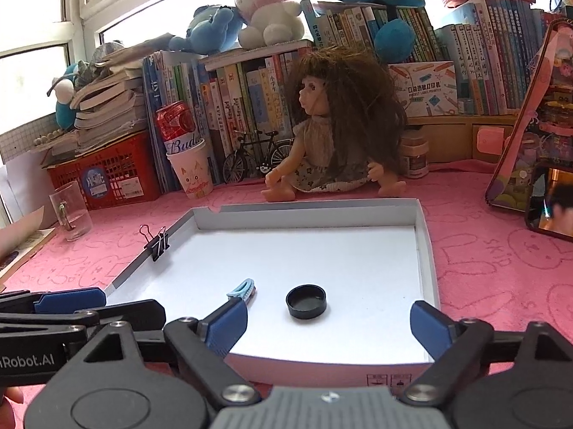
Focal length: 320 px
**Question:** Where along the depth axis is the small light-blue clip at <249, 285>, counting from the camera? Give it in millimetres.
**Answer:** Approximately 280 mm.

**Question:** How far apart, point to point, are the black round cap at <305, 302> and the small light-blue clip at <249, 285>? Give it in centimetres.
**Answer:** Approximately 5.7 cm.

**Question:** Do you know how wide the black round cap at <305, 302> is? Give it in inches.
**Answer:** Approximately 1.3 in.

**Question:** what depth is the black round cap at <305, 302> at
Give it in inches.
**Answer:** Approximately 10.3 in.

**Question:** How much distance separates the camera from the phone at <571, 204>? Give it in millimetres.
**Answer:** Approximately 281 mm.

